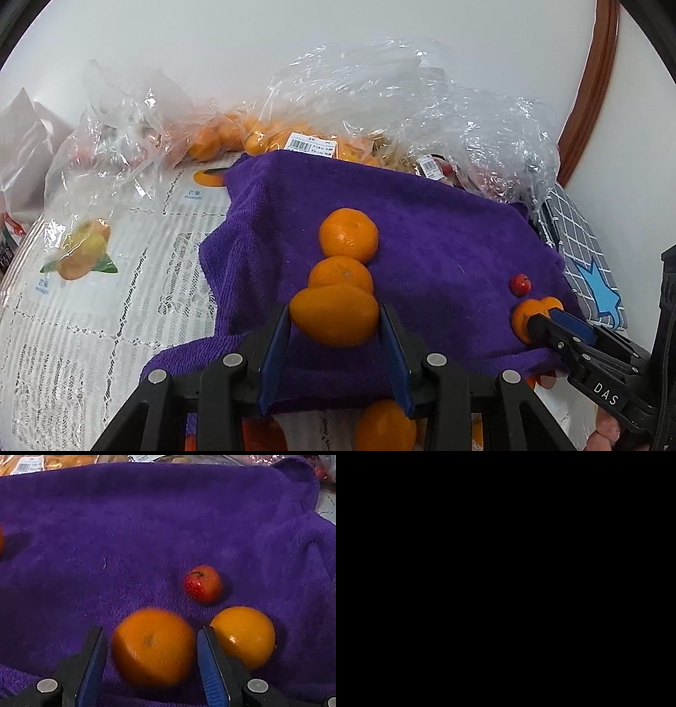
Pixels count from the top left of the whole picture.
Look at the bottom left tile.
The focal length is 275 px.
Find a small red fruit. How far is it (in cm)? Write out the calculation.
Pixel: (202, 584)
Endpoints: (185, 576), (222, 593)
Size in the image = sqrt((222 - 185)**2 + (593 - 576)**2) = 41 px
Actual size ~ 2.4 cm
Distance = focal length * actual size / size in the image = 275 * 2.4 / 41 = 16.1 cm
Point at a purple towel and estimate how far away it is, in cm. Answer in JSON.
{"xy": [102, 528], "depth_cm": 23.1}
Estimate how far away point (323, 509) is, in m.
0.225
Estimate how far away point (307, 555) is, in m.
0.144
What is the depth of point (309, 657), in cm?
10.9
